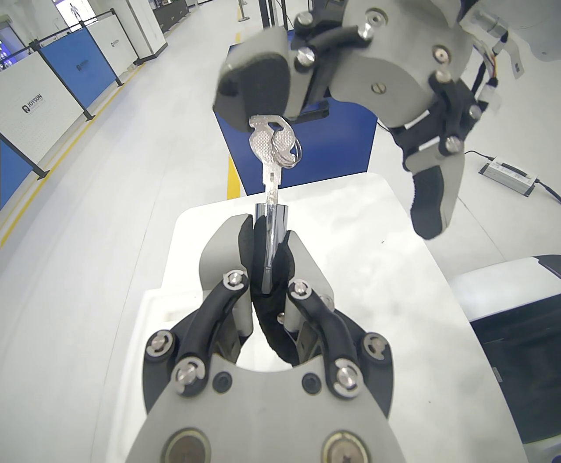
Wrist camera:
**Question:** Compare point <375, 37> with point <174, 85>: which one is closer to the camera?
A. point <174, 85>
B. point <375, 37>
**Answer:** B

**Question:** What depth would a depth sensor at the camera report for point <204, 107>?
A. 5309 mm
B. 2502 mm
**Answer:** B

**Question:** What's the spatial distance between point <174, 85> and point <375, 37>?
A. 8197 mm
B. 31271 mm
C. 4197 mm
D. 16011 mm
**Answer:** C

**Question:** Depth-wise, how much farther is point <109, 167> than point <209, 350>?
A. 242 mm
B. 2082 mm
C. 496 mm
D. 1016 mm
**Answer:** B

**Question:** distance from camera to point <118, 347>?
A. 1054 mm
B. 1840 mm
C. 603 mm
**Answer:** A

